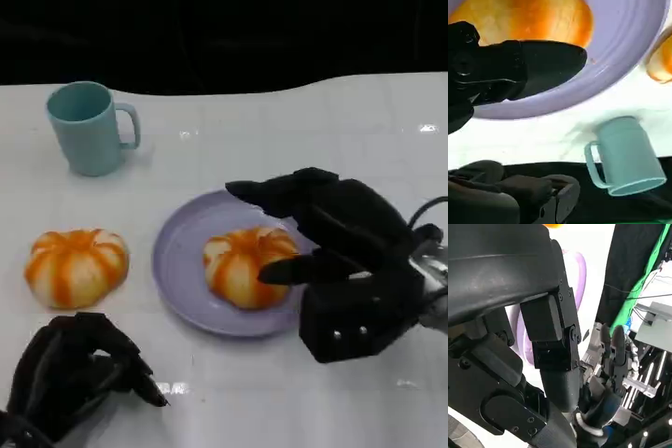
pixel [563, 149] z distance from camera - 47.0 centimetres
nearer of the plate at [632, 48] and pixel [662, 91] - The plate at [632, 48]
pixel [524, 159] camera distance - 47.8 centimetres
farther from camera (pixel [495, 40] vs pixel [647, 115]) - Pixel [647, 115]
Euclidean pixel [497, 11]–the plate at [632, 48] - 12.5 centimetres
